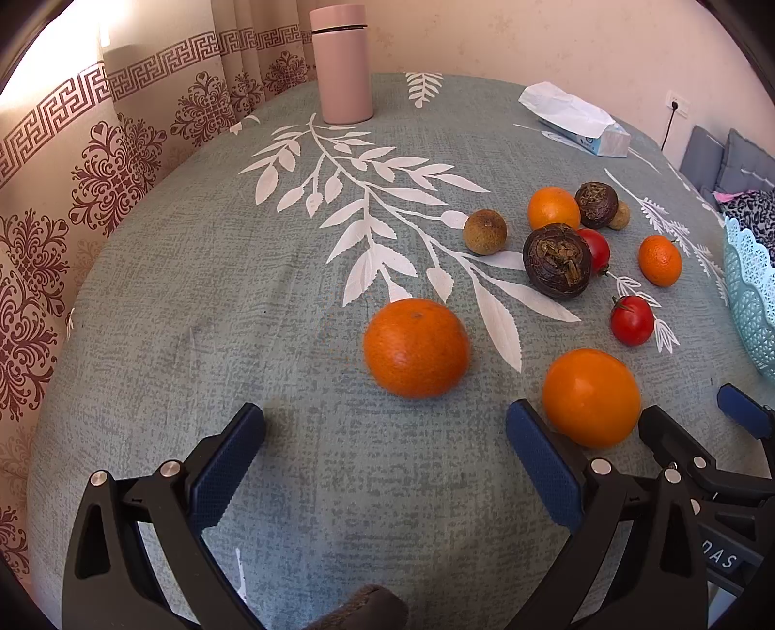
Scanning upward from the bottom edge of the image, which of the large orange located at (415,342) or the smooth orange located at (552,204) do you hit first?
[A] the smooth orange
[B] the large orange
B
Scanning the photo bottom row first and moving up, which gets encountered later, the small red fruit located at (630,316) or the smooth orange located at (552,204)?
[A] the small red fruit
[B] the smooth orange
B
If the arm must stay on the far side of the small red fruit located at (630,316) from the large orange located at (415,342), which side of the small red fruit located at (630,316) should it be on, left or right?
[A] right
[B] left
A
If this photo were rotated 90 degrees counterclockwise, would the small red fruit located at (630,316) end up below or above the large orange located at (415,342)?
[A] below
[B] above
B
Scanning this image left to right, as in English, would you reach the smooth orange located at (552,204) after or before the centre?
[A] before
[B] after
B
